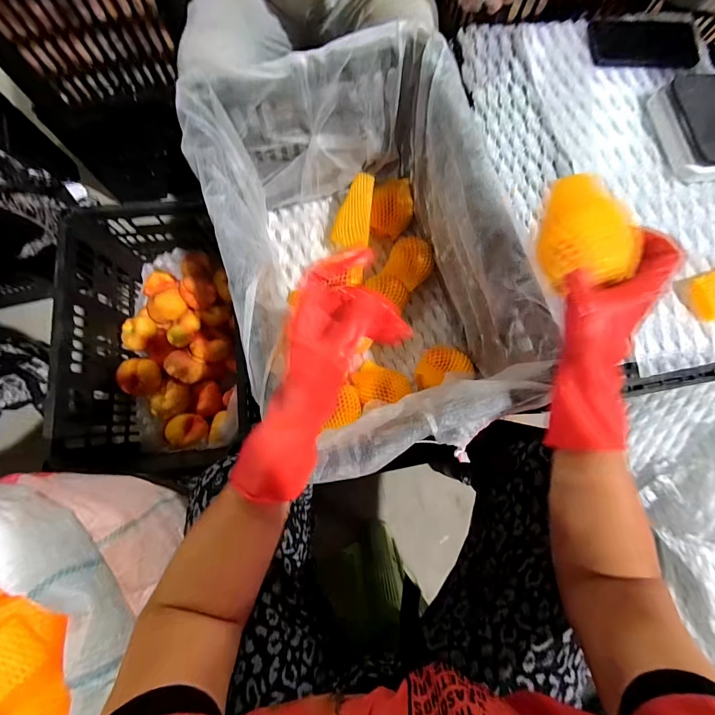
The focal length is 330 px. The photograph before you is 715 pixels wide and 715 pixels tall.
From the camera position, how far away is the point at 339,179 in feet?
2.064

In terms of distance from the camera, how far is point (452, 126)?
0.420 meters

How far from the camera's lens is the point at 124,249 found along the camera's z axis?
803 millimetres

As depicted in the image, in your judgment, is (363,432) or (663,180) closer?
(363,432)

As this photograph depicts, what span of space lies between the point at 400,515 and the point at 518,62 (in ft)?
2.974

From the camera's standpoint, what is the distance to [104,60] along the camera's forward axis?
0.600 meters

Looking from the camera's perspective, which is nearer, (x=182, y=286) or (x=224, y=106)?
(x=224, y=106)

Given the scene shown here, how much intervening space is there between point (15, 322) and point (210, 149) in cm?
88.5

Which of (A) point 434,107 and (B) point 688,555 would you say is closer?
(A) point 434,107

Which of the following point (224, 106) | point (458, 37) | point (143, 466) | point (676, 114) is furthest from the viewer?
point (143, 466)

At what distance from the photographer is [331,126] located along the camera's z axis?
19.95 inches

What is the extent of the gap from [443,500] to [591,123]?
2.575ft

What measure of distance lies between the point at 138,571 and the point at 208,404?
429 mm

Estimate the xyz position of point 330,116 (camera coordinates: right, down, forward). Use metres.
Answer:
(-0.040, -0.354, 0.492)

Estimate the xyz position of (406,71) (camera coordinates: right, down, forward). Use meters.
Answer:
(0.069, -0.401, 0.470)

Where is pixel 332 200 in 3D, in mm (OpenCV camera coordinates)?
(-51, -317, 675)

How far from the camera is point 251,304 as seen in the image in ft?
1.218

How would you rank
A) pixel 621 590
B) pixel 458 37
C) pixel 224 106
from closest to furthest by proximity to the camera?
1. pixel 621 590
2. pixel 224 106
3. pixel 458 37

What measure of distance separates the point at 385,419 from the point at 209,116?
437mm

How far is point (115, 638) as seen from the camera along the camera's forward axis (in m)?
0.284

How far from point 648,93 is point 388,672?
845 mm

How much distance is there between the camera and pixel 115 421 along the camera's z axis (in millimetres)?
729

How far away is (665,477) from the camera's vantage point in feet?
2.469
